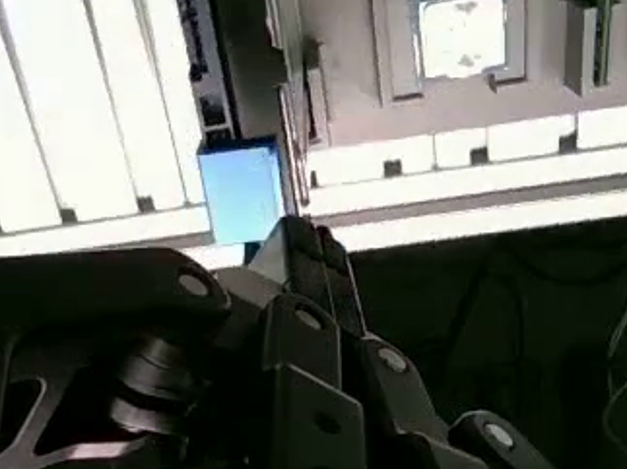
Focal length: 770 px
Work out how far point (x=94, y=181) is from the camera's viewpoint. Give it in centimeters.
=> 36.7 centimeters
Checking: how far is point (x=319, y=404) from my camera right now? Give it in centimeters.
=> 9.6 centimeters
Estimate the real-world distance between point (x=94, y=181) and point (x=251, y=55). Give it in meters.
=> 0.200 meters
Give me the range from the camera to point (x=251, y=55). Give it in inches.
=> 7.5 inches
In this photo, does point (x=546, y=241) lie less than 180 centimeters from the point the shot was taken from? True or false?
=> True
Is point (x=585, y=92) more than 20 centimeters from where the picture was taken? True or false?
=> True
